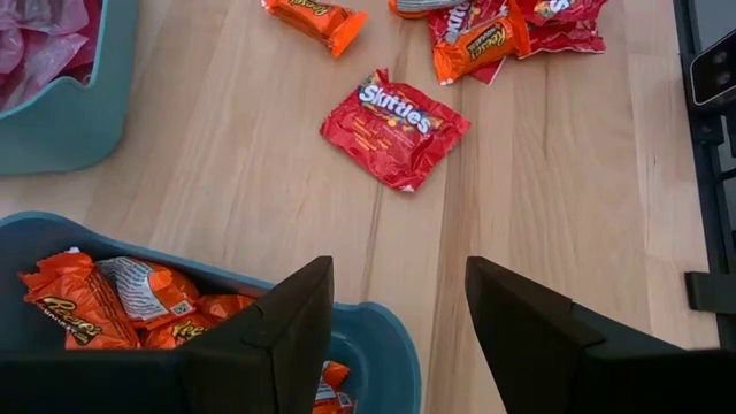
When the pink packet at pixel 52,51 is pulled away from the red pack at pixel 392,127, which side of the pink packet at pixel 52,51 goes first, right or left? Answer: Left.
To slide the orange candy packet at pixel 73,293 toward the red pack, which way should I push it, right or left, from the camera's view? Answer: Right.
Would panning the wrist camera slightly right bring the pink packet at pixel 52,51 nearer the image centre? Answer: No.
If a crop mistakenly cut the orange candy packet at pixel 73,293 out of the photo, which half was removed, left or right? Answer: Left.
